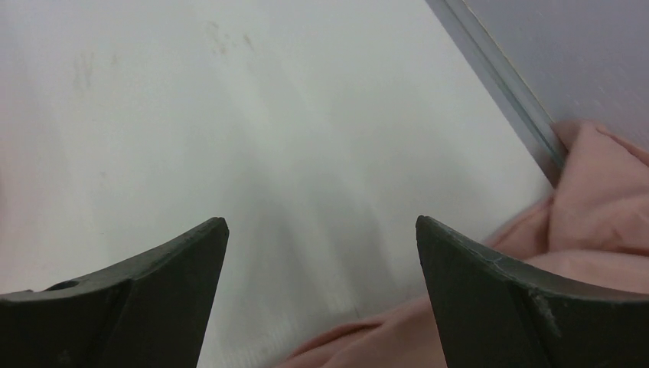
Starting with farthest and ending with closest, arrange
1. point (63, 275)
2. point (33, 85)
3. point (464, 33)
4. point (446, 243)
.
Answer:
point (464, 33), point (33, 85), point (63, 275), point (446, 243)

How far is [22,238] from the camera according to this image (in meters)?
0.18

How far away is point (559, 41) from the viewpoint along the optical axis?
258mm

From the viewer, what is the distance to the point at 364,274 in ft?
0.63

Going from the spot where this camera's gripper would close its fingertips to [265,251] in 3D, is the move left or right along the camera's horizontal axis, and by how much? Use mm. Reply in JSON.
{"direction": "left", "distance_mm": 32}

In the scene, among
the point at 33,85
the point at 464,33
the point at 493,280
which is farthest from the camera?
the point at 464,33

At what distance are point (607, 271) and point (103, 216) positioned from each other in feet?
0.87

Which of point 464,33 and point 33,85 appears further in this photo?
point 464,33

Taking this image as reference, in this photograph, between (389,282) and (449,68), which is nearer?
(389,282)

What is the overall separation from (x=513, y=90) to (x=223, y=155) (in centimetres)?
23.9

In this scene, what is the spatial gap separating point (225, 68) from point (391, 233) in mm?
161

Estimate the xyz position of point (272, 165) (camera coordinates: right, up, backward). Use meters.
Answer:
(-0.032, 0.013, -0.211)

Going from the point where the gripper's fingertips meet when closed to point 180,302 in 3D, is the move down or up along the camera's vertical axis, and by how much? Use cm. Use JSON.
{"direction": "down", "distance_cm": 1.9}

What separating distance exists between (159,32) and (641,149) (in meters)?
0.34

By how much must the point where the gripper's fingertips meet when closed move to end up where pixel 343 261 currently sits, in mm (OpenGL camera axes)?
(14, -28, -44)

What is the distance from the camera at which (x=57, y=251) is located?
0.18 meters

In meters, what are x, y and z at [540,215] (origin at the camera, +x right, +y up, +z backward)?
(0.135, -0.019, -0.204)

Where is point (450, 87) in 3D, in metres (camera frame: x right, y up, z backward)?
(0.095, 0.073, -0.247)

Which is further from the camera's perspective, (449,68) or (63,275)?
(449,68)

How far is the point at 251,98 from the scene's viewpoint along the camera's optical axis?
0.23 metres

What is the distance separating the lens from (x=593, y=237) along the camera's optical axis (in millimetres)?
177

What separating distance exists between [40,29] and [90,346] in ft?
0.88

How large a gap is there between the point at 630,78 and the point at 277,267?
26.9 cm

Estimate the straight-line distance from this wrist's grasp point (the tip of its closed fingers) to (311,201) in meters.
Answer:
0.06

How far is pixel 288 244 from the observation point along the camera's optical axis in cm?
19.4

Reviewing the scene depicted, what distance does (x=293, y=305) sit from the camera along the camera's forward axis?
18.3cm

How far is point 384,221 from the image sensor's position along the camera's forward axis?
0.20 m
